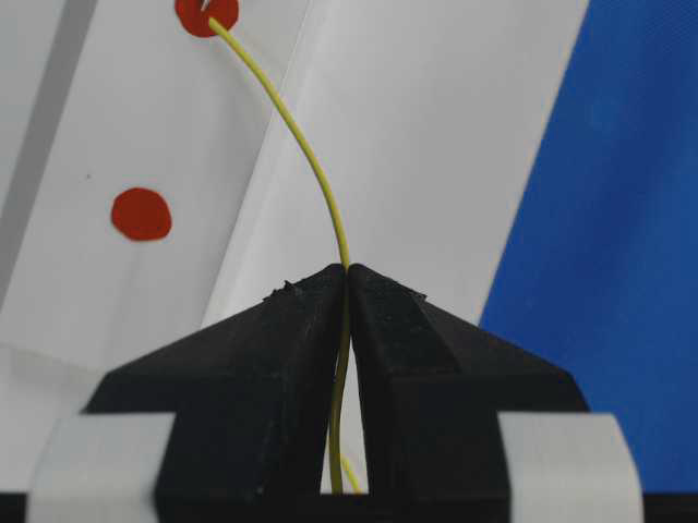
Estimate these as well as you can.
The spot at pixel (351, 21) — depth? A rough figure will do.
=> 21 cm
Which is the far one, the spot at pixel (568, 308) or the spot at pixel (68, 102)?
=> the spot at pixel (568, 308)
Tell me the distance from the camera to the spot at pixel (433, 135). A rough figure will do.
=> 22 cm
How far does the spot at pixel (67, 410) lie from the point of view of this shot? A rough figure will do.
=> 22 cm
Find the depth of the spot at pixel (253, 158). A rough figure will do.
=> 20 cm
